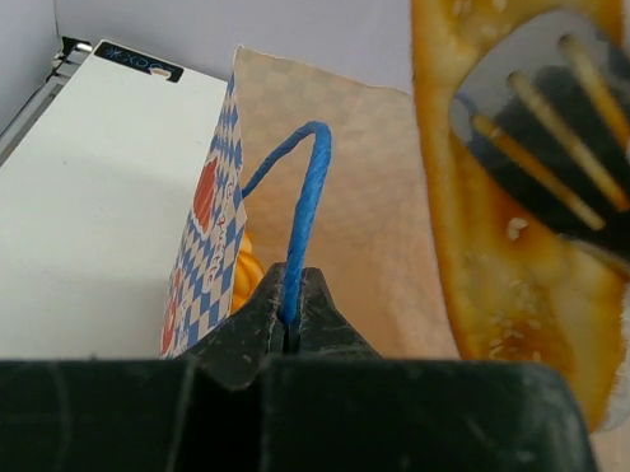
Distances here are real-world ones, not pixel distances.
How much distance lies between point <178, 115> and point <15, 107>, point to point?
Looks like 7.5 inches.
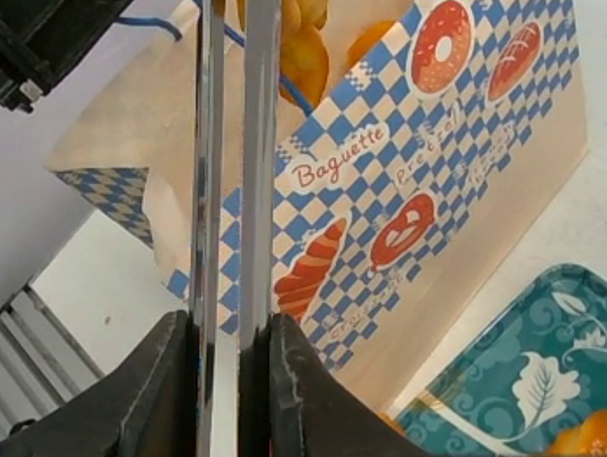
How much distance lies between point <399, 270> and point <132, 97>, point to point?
Looks like 7.5 inches.
